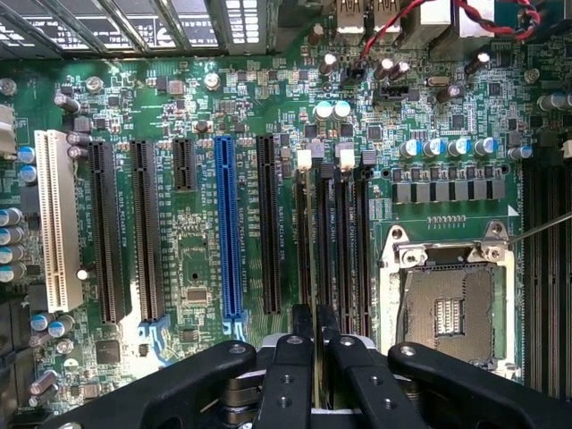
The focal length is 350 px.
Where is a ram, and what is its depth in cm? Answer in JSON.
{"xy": [309, 241], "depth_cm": 18.4}
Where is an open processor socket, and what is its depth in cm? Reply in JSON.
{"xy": [448, 308], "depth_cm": 19.2}
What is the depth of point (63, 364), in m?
0.182
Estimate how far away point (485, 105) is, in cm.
18.9
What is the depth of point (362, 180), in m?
0.182
